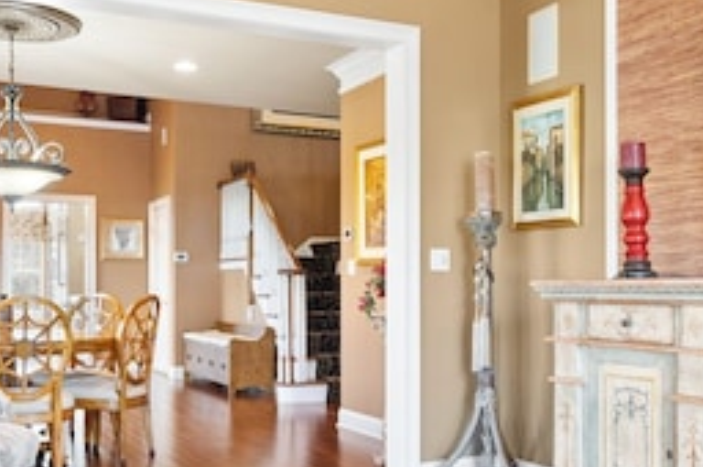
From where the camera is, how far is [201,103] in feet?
31.3

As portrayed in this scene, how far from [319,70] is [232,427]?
10.1 feet

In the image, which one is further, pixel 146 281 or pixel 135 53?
pixel 146 281

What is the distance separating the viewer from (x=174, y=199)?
32.4 ft

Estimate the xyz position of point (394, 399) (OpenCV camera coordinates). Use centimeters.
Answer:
(23, 89, 448)

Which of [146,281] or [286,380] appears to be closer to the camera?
[286,380]

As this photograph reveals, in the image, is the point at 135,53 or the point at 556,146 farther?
the point at 135,53

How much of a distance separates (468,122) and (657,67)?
1.15m

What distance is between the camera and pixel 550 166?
14.1 ft

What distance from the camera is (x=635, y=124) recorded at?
3.83 m

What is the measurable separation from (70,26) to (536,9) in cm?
295

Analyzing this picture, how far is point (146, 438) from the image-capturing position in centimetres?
562

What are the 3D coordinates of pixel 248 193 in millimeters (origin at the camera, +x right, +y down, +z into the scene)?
(-1089, -409, 9049)

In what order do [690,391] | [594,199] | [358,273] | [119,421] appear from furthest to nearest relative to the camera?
[358,273] > [119,421] > [594,199] > [690,391]

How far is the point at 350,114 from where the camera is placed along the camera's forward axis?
672 cm

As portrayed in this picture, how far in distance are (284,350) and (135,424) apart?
75.3 inches

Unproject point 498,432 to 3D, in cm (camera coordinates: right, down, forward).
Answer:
(75, 103, 430)

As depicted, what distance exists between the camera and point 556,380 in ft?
11.1

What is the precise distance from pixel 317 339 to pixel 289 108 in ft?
8.51

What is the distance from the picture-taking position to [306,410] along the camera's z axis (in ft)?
24.4

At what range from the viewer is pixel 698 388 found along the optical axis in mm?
2757

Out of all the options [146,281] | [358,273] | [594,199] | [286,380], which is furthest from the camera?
[146,281]

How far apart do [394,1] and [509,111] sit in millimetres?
845
